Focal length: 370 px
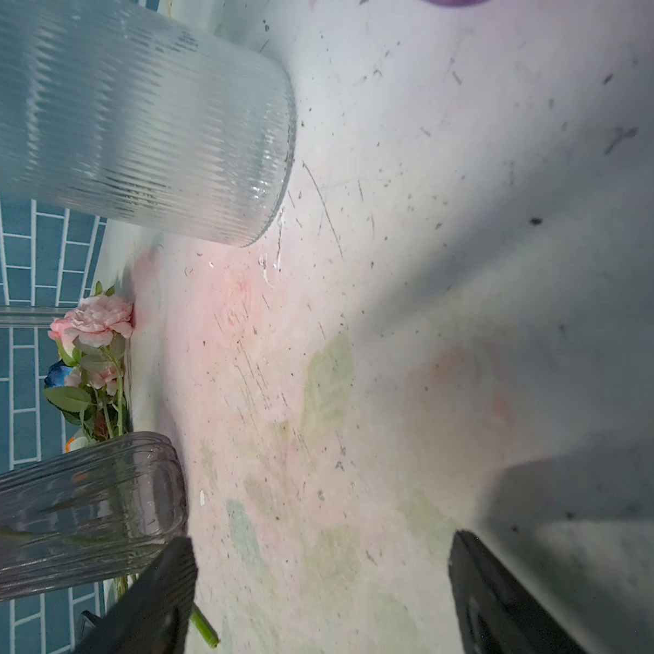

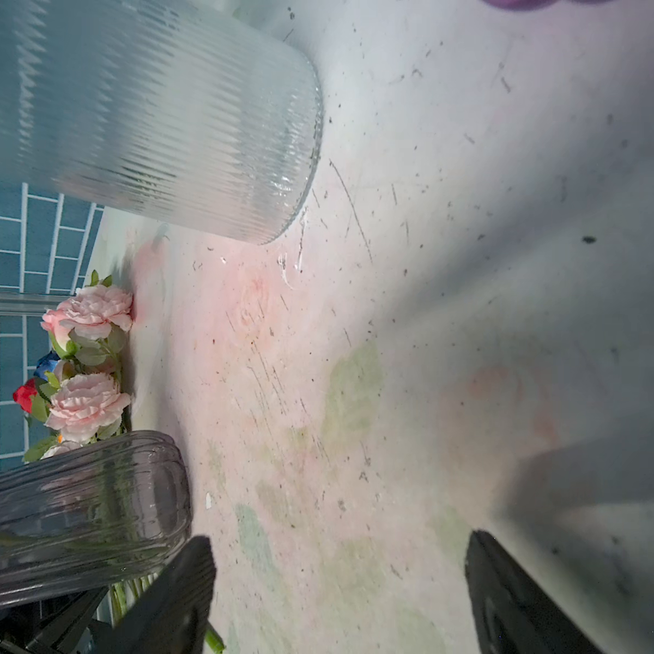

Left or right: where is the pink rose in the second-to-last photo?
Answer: Left.
